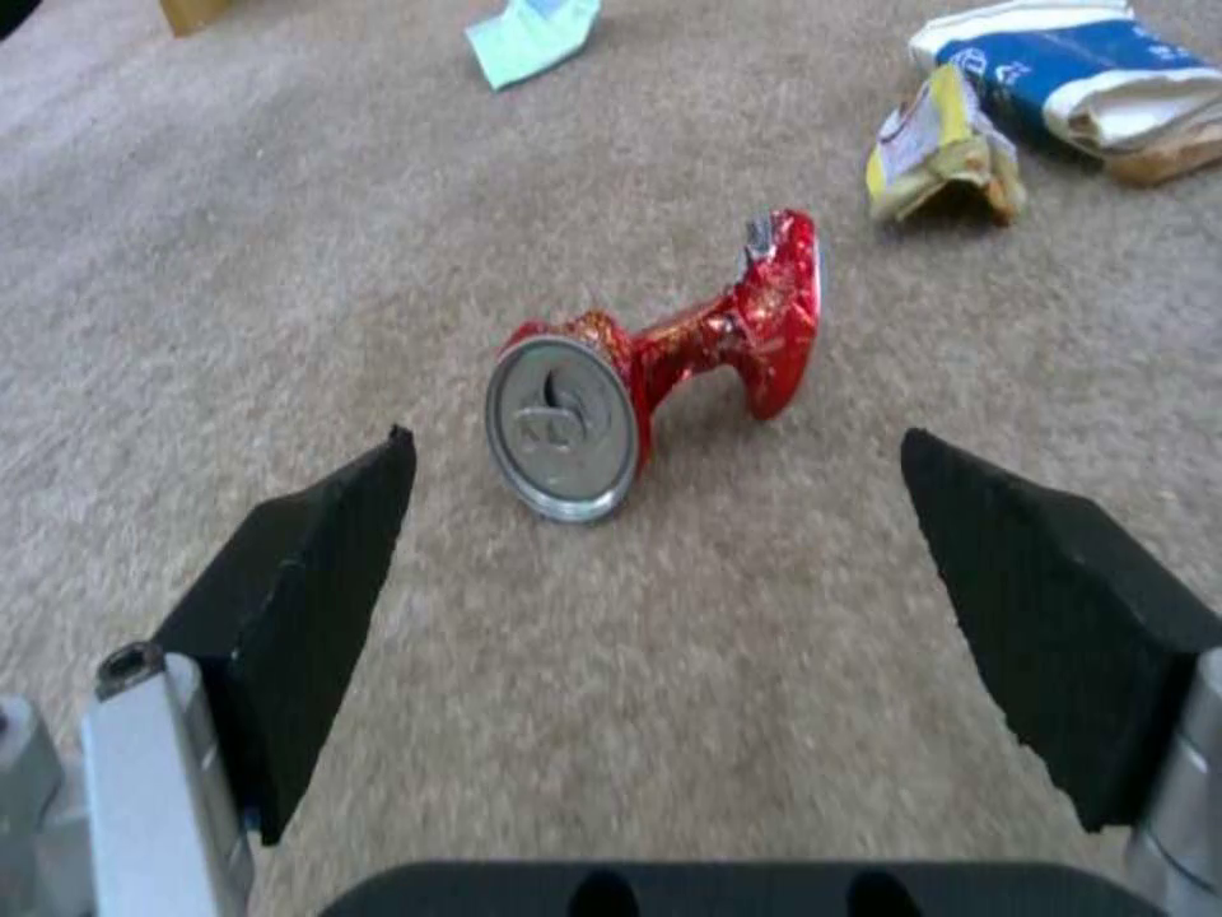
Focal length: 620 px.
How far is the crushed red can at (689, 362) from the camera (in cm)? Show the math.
Physical span ≈ 11.9 cm
Endpoints: (493, 452), (820, 303)
Span in pixels = sqrt((820 - 493)^2 + (452 - 303)^2) = 359 px
Distance = focal length * physical span / span in pixels = 620 * 11.9 / 359 = 20.6 cm
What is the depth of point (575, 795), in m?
0.172
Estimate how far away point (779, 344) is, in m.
0.209
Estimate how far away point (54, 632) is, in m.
0.234
